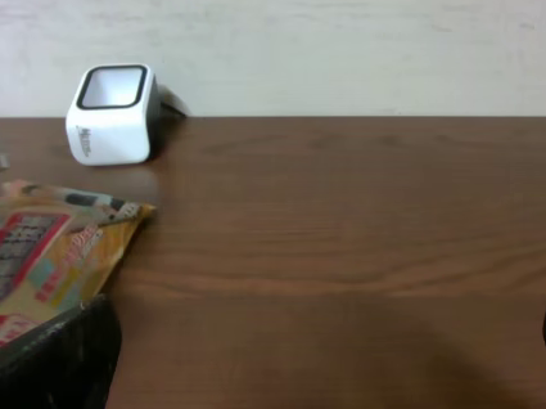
Under the convention that brightness falls off with distance from the lens in a depth image, which object shows up more dimly, the white barcode scanner or the packet seen at (36, 259)? -> the white barcode scanner
If someone said the white barcode scanner is farther from the camera than the packet seen at (36, 259), would they be right or wrong? -> right
If the goal is to get the white barcode scanner nearer the photo's vertical midline, should I tap its left or right side? -> left
If this picture were projected onto a screen, which side would the white barcode scanner be on for the audience in front: right or left? -> left
